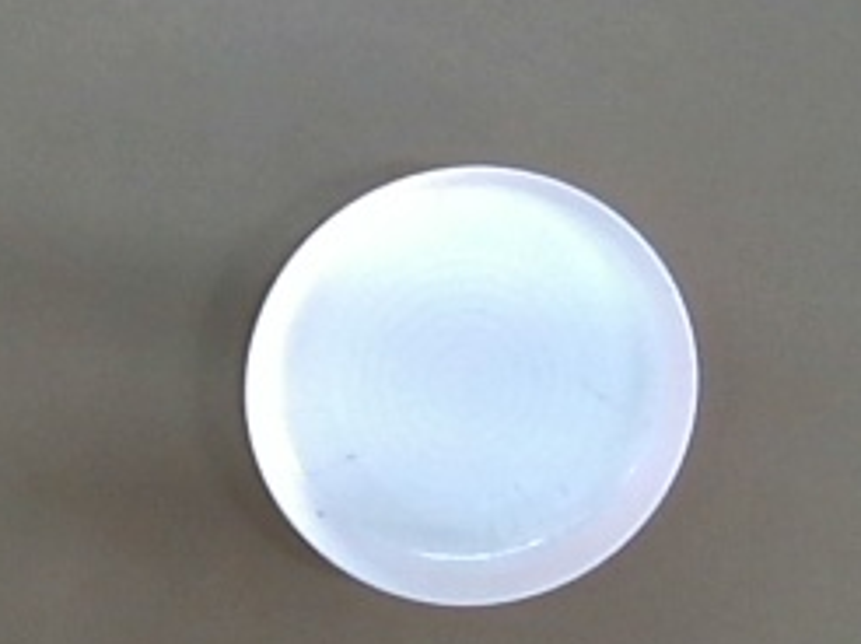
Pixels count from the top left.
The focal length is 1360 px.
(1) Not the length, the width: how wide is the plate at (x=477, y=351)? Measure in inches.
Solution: 7 in
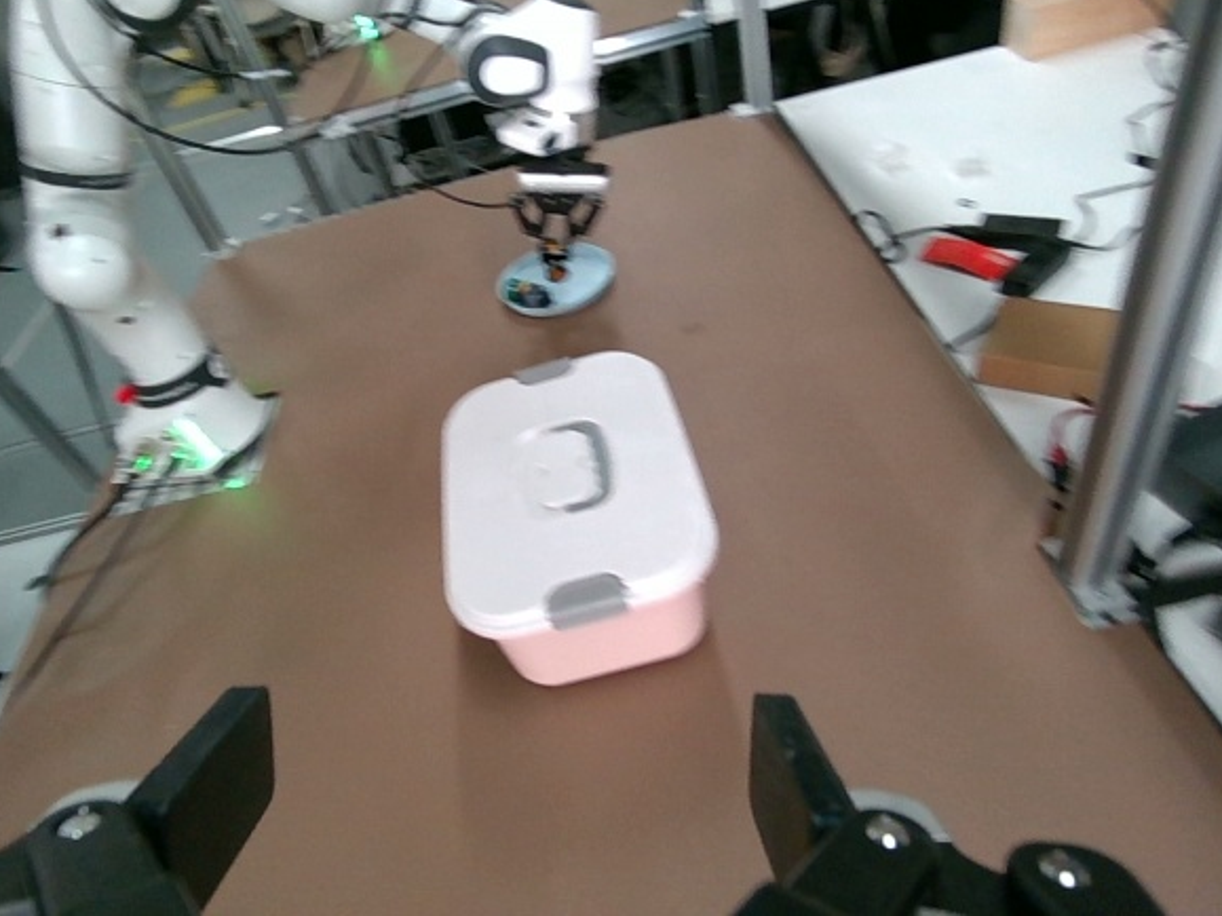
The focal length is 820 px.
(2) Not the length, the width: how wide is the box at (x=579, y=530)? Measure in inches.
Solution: 9 in
